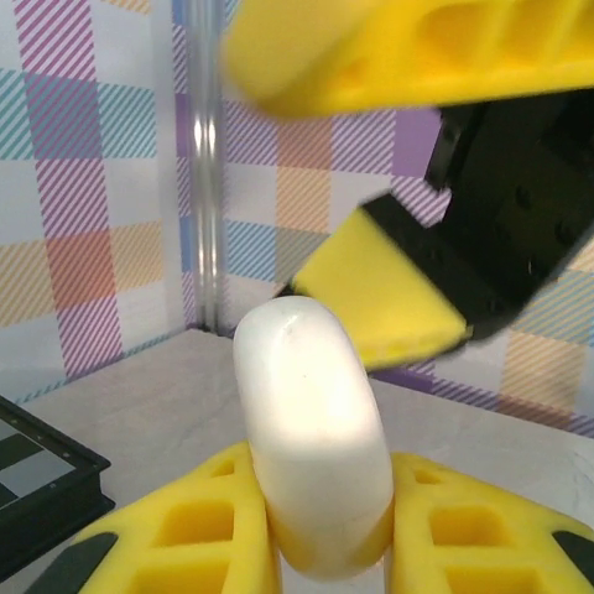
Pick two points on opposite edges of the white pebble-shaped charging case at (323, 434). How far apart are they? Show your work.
True size ~ 1.9 cm
Edge pixels: (252, 451), (381, 421)
Apparent size = sqrt((381 - 252)**2 + (451 - 421)**2) = 132 px
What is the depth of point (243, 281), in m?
0.787
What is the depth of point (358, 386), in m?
0.069
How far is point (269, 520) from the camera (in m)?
0.070
